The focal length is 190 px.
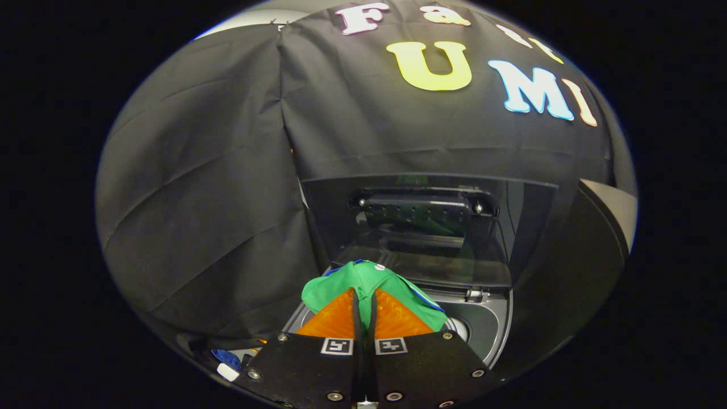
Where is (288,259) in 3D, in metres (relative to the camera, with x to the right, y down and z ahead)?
(-0.332, 0.227, 0.700)

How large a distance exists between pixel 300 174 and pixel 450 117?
0.651 metres

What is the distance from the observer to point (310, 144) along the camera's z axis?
0.666 metres

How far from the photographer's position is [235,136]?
0.483m

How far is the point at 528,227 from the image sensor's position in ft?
0.595

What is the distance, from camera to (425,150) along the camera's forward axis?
65.0 cm

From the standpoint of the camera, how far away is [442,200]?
0.213m

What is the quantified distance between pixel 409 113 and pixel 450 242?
1.952 feet

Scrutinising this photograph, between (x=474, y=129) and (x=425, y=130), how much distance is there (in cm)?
19.6

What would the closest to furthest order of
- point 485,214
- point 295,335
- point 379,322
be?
point 295,335 → point 379,322 → point 485,214

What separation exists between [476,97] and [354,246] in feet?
2.415

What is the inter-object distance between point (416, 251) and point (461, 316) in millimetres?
182

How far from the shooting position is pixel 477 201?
0.199 m

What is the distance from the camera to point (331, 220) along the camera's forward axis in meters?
0.314

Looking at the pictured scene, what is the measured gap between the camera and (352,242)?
0.329 m

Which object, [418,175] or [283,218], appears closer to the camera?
[418,175]

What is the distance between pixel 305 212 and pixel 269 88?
64.9 cm

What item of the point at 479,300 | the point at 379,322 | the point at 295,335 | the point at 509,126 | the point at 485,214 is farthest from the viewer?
the point at 509,126

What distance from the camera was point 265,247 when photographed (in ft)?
2.077

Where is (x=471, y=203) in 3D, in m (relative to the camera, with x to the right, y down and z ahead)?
(0.125, -0.012, 0.201)

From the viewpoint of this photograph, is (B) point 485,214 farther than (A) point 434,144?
No

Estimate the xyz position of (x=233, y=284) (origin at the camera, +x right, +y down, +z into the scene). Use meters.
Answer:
(-0.525, 0.321, 0.527)

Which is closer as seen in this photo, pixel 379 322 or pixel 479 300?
pixel 379 322
